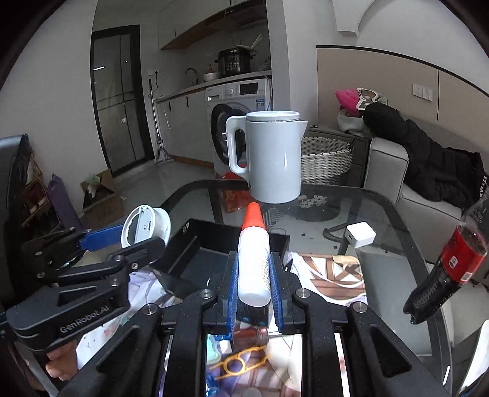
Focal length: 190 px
Say whether the small white cube seen at [359, 234] appears up or down from the white kettle in the image. Down
Left or right: which way does the white kettle travel to reach the small white cube seen at [359, 234] in this shot? Right
Relative to where the glue bottle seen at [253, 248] is in the frame, is the white kettle up or down? Up
To put the small white cube seen at [359, 234] where the glue bottle is, should it go right or left in the photo? Left
Which is it for the glue bottle to reach the small white cube seen at [359, 234]: farther from the camera, or closer to it? Farther
